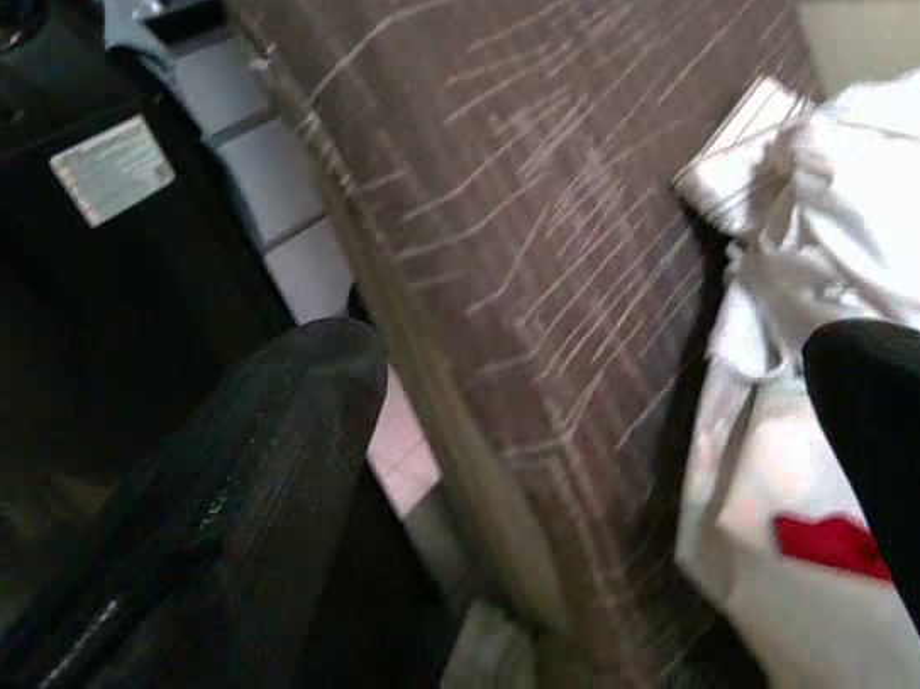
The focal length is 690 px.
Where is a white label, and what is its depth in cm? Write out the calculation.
Pixel: (112, 166)
Opposite edges: (68, 196), (157, 144)
Apparent size = √((157 − 68)² + (196 − 144)²) = 103 px
Physical size ≈ 6.3 cm
Depth = focal length × physical size / apparent size = 690 × 6.3 / 103 = 42.2 cm
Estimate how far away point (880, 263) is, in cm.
29.1
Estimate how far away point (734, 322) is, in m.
0.355
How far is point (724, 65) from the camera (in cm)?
43.1
